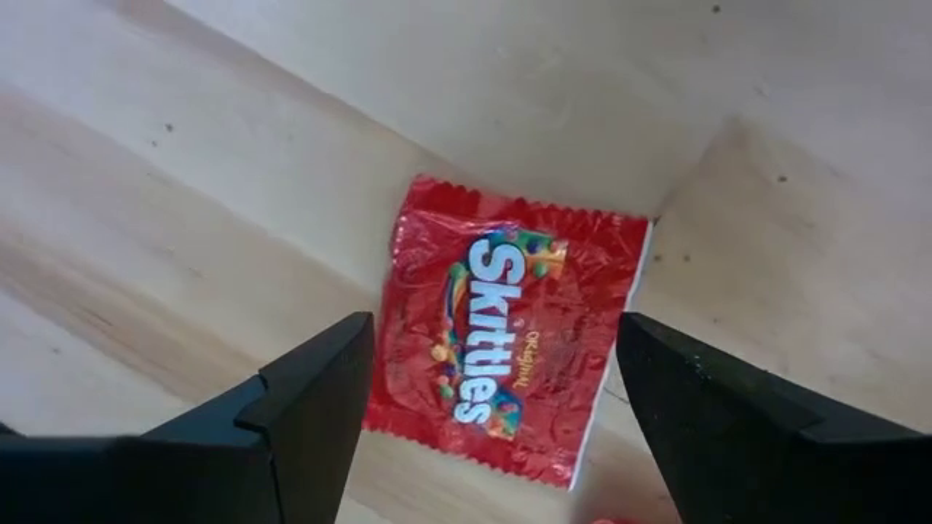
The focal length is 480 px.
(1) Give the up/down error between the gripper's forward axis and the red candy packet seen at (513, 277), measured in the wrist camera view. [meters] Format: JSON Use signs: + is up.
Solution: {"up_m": 0.007}
